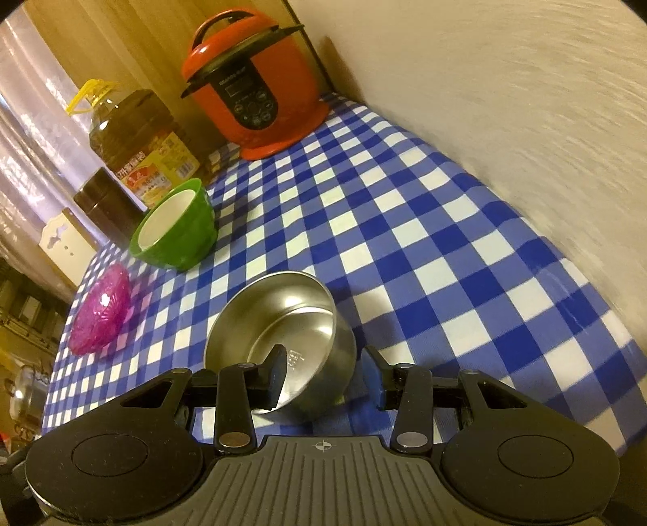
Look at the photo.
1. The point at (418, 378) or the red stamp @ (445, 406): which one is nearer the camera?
I don't see any red stamp in this image.
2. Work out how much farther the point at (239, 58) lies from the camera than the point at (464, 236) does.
12 cm, approximately.
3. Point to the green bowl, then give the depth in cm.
(178, 231), 34 cm
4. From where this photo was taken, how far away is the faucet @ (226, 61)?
This image doesn't seem to have a faucet in it.
